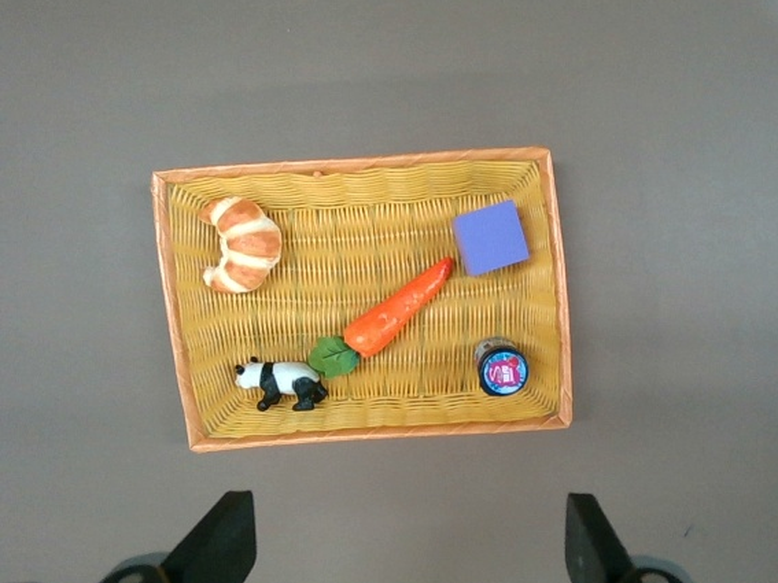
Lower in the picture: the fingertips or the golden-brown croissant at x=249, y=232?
The fingertips

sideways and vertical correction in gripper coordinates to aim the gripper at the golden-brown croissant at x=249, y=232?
Left 18.4 centimetres and up 12.1 centimetres

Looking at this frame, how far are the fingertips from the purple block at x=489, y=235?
39.3 centimetres

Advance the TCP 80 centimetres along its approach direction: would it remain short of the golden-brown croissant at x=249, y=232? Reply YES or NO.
NO

